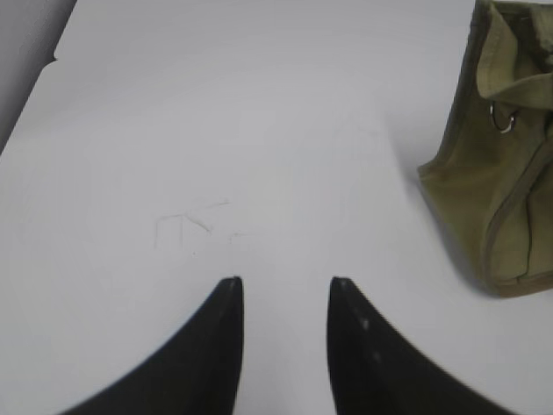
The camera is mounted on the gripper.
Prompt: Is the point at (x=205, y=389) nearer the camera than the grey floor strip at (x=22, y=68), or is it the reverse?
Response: The point at (x=205, y=389).

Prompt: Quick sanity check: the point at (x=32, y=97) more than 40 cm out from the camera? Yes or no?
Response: Yes.

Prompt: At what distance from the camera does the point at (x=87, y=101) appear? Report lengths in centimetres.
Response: 56.6 cm.

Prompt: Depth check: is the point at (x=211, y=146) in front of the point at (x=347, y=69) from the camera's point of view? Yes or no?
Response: Yes.

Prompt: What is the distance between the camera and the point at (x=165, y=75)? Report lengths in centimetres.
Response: 59.5 cm.

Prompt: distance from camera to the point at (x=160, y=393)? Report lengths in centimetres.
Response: 6.7 cm.

